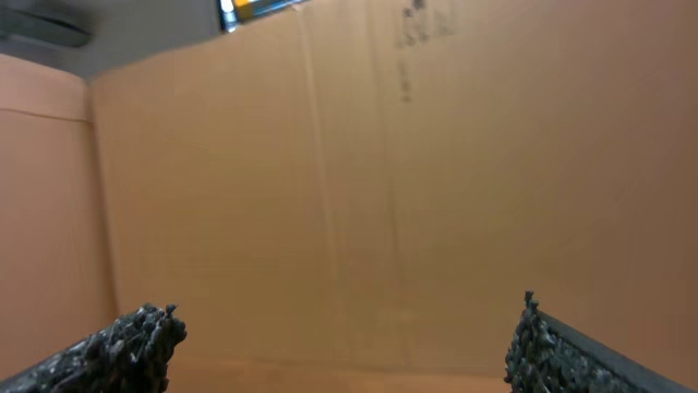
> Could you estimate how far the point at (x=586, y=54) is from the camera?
I'd estimate 54.9 cm.
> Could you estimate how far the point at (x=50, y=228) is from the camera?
I'd estimate 92.0 cm.
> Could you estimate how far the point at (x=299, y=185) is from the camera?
I'd estimate 75.2 cm.
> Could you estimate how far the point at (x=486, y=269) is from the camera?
I'd estimate 62.6 cm.
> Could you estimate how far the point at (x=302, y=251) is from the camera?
I'd estimate 76.1 cm.
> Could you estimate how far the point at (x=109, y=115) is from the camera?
I'd estimate 96.0 cm.
